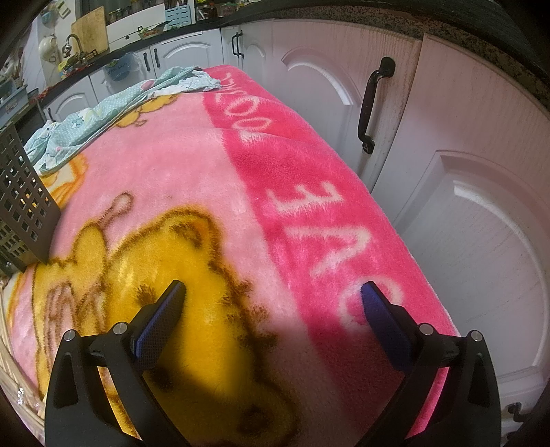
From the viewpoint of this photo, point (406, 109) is 16 centimeters away.
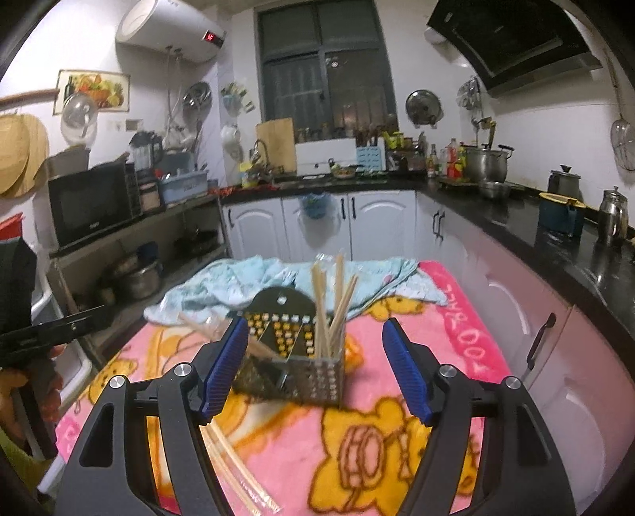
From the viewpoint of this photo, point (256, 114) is 178 centimeters away.
